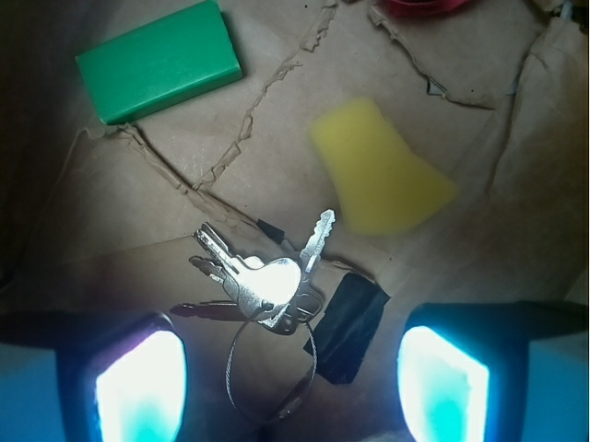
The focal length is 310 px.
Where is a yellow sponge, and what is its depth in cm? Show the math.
Pixel: (378, 170)
Opposite edges: (317, 120), (419, 223)
Size in pixels = √((419 - 317)² + (223 - 120)²) = 145 px
Actual size ≈ 5.5 cm
Distance from the camera = focal length × actual size / size in pixels = 310 × 5.5 / 145 = 11.8 cm
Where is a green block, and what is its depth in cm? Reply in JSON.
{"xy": [159, 63], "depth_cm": 11.7}
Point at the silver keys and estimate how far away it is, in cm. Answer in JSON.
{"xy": [264, 276], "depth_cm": 13.4}
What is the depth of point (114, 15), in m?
0.120
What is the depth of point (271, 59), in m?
0.130
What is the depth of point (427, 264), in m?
0.141
